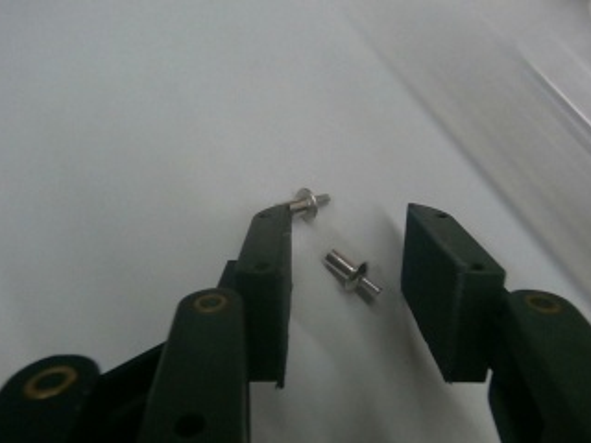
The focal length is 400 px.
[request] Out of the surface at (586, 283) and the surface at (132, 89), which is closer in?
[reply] the surface at (586, 283)
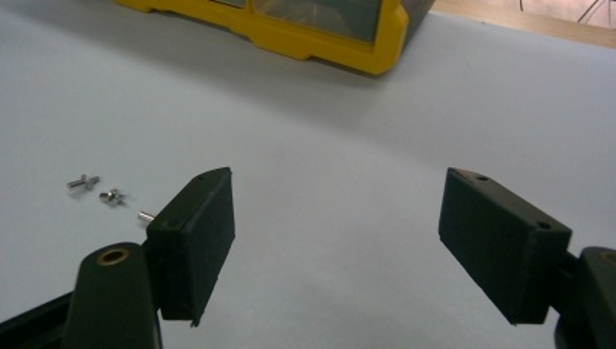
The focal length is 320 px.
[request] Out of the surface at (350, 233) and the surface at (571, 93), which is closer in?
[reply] the surface at (350, 233)
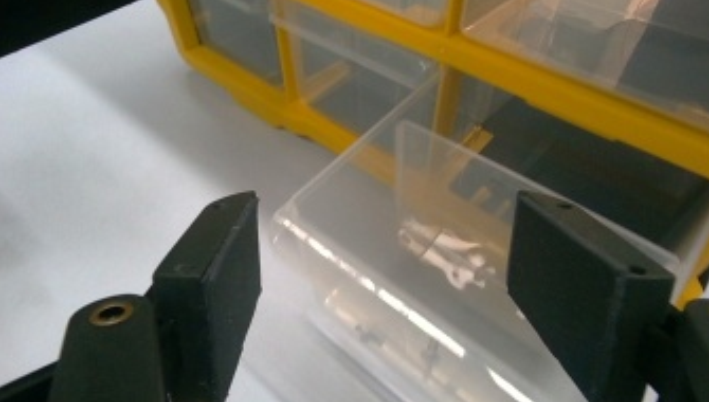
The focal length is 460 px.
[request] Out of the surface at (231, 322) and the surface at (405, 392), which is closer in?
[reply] the surface at (231, 322)
